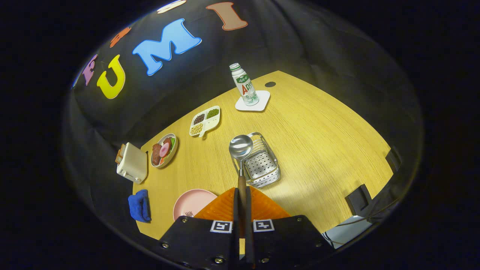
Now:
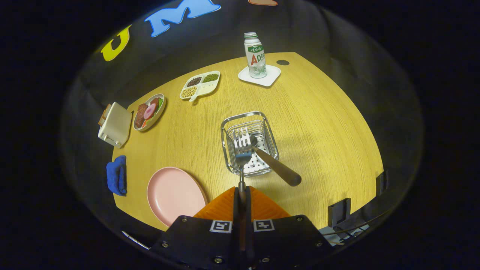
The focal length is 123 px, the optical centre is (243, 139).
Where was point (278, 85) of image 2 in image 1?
[271, 107]
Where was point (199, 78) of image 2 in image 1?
[203, 115]
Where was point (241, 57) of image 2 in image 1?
[234, 88]
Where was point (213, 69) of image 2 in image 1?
[213, 104]
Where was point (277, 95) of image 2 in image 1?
[272, 116]
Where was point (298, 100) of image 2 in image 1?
[290, 115]
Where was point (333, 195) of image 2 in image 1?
[346, 186]
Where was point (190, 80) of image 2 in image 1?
[195, 118]
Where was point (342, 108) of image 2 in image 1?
[330, 109]
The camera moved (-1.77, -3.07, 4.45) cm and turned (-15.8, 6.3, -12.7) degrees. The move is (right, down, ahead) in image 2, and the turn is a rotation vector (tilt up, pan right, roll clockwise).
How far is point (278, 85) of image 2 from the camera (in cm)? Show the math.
In image 1: (271, 107)
Lens distortion: too large to triangulate
Depth ≈ 34.6 cm
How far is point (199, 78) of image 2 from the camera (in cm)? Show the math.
In image 1: (203, 115)
Lens distortion: too large to triangulate
Depth ≈ 44.1 cm
